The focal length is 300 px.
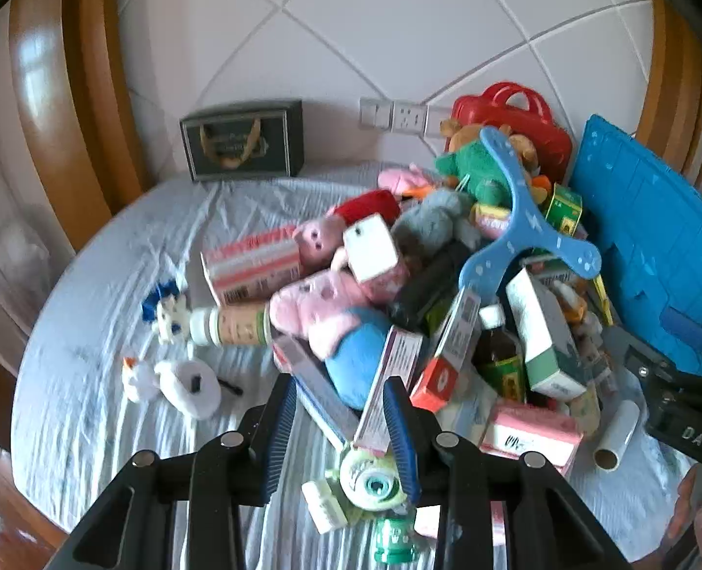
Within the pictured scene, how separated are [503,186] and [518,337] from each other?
7.71 inches

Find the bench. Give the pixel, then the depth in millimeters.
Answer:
(93, 318), 353 millimeters

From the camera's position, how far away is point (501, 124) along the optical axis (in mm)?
490

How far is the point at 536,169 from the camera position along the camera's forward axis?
17.72 inches

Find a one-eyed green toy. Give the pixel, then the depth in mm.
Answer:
[371,481], 205 mm

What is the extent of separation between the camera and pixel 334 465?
25.2cm

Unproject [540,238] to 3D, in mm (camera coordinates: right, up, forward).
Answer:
(246, 64, 331)

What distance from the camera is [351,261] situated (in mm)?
315

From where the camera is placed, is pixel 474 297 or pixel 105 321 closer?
pixel 474 297

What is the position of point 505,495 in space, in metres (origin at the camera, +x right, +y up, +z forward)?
(0.044, -0.057, 0.059)

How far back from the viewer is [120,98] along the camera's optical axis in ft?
1.570

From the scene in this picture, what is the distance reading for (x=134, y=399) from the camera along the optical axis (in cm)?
25.3

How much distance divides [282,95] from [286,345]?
61.6 cm

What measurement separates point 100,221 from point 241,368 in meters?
0.770

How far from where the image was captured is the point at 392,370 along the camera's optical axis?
0.231 m

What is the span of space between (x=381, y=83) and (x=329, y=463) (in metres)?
0.739

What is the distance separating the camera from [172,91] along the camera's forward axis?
0.559 meters

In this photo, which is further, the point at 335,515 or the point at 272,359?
the point at 272,359

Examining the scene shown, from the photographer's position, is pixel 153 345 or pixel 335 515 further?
pixel 153 345
